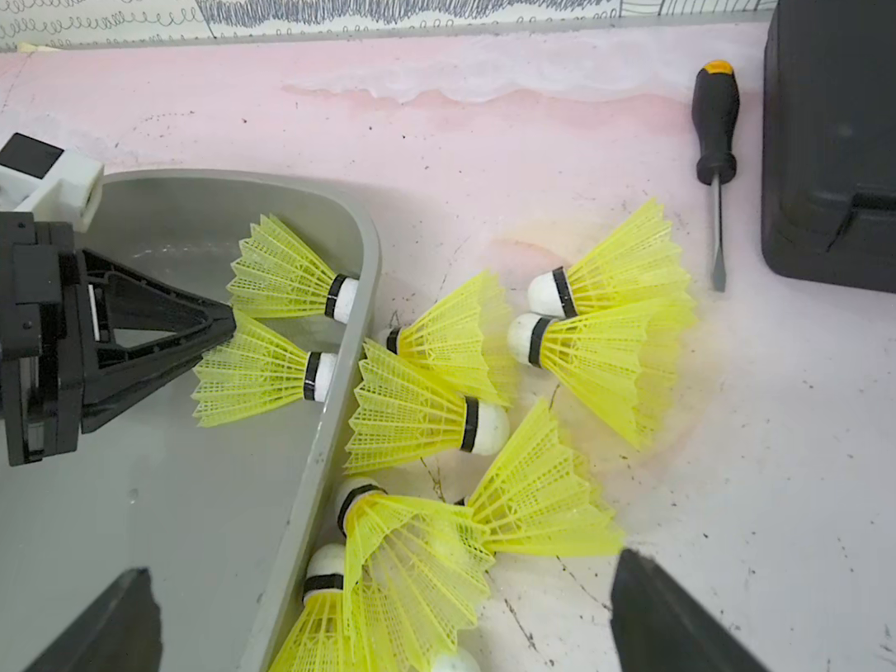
L/R offset to the loose shuttlecocks at (452,412) from the tips? Answer in centimeters. Use signs: + is right. 3.3
How far must you still advance to be level with the loose shuttlecocks at (452,412)? Answer in centimeters. 15.0
